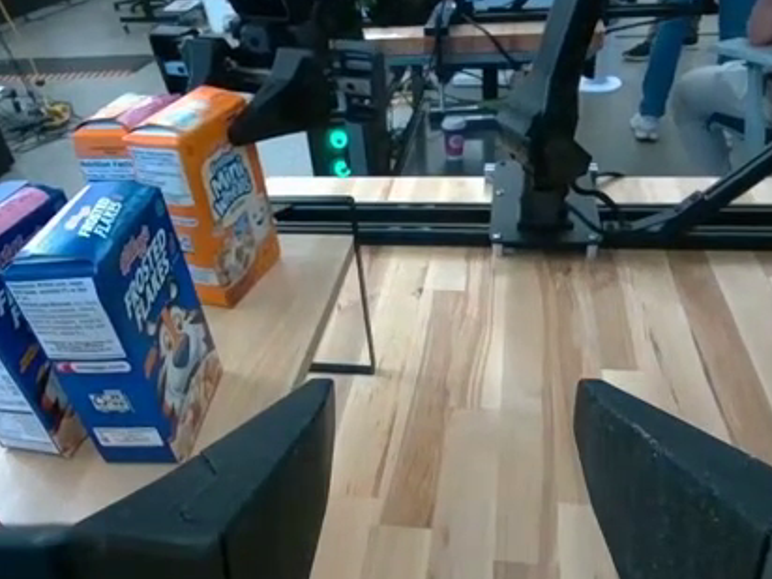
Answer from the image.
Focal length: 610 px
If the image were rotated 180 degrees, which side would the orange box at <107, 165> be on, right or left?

Right.

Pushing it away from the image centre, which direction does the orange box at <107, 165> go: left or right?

Left.

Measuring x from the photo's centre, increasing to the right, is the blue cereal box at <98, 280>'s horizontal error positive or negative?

Negative.

